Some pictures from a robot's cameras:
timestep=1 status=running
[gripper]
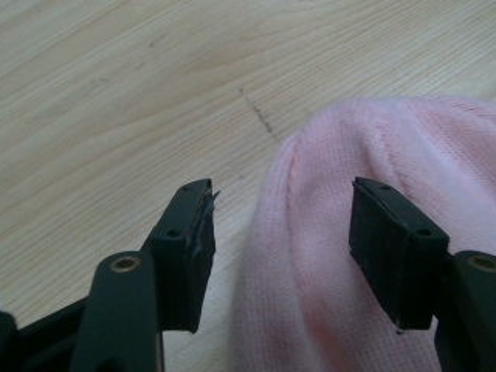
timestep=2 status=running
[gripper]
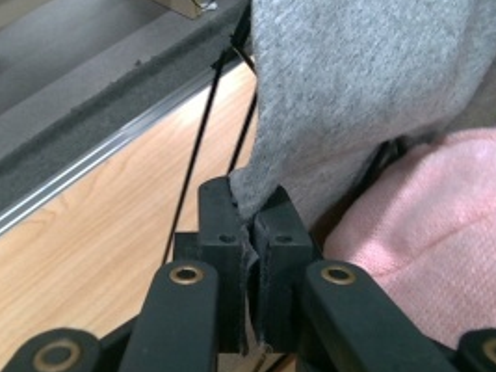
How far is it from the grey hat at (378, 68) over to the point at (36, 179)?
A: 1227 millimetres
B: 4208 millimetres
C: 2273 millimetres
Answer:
A
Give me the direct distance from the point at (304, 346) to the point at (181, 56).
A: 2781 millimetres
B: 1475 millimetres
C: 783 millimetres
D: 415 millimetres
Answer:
B
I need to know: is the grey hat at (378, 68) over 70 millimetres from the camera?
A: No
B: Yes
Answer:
B
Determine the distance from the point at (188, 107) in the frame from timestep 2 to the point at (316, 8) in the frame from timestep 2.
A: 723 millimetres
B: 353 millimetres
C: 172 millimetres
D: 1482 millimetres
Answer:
B
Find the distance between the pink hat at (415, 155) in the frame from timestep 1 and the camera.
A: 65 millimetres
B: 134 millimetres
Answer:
B
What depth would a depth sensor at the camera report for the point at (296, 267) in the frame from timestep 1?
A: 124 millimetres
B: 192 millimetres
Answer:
A
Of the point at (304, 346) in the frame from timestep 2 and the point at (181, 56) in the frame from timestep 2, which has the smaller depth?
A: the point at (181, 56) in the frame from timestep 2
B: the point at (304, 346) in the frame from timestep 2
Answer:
B
